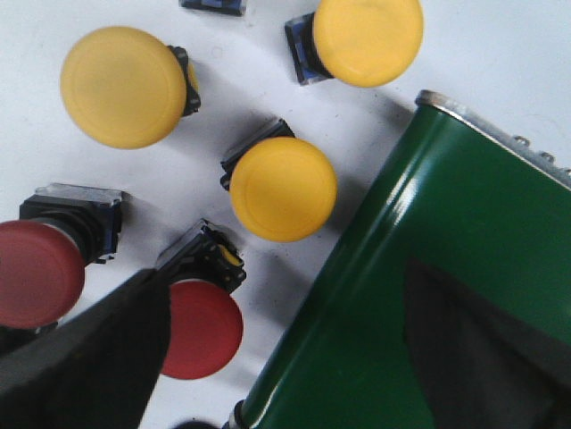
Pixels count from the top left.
Input: Depth comparison between the spot at pixel [91, 119] and the green belt at [384, 268]: which is farther?
Output: green belt at [384, 268]
Input: How far back from the lens is the spot at pixel [161, 127], in centimetres? Round it.
Output: 15
Input: What is the Euclidean distance between the green belt at [384, 268] and the spot at pixel [161, 127], in centimetres? Round it.
Output: 10
